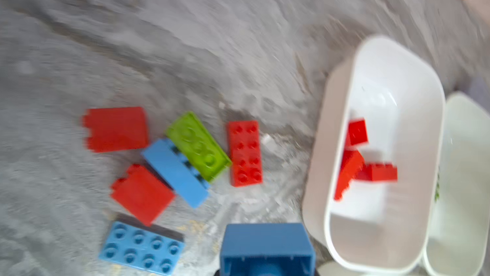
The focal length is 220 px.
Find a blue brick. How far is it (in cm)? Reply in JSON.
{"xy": [134, 248], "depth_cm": 19.9}
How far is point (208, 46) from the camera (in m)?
0.236
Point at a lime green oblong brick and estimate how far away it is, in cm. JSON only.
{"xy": [186, 132], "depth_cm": 21.7}
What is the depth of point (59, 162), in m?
0.185
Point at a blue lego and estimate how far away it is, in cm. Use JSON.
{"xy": [268, 253], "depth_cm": 7.1}
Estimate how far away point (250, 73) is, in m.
0.256
